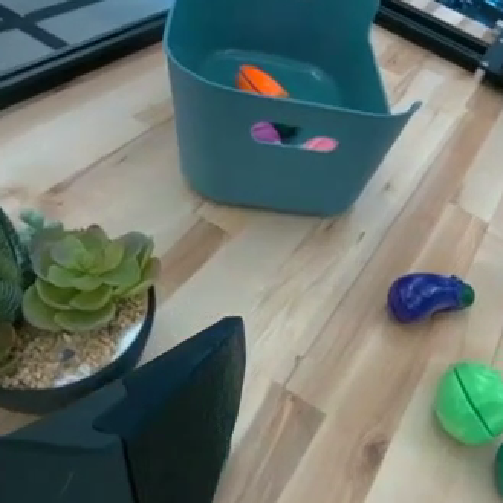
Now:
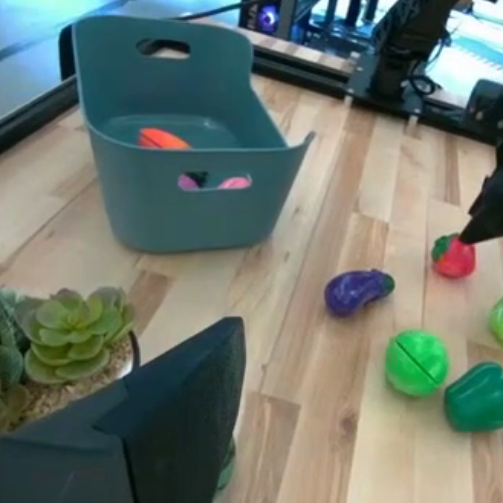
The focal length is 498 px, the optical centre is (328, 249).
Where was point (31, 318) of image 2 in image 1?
[45, 251]
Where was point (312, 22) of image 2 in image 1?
out of view
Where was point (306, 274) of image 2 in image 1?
[376, 262]
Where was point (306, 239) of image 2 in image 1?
[387, 222]
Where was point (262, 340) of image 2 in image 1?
[305, 326]
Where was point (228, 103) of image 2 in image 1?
[341, 53]
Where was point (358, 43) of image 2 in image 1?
out of view
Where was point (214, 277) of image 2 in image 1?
[274, 243]
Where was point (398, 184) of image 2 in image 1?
out of view
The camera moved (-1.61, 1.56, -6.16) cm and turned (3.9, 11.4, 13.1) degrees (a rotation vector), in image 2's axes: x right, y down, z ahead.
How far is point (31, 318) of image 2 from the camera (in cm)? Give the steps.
Match in image 1: (45, 251)
Lens distortion: small
Without the rotation = (45, 251) rotated by (-3.9, -11.4, -13.1) degrees = (-93, 375)
Disparity in x = -93 − 31 = -124 px
Pixels from centre = -93 − 328 = -421 px
Depth = (focal length × move right − pixels from centre × move ahead) ÷ disparity = (498 × (-1.61) − (-421) × (-6.16)) ÷ (-124) = (-801.78 − 2593.36) ÷ (-124) = -3395.14 ÷ (-124) = 27.4 cm
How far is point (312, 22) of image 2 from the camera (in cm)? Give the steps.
Match in image 1: out of view, so can't triangulate
Depth by eye ≈ 304.3 cm
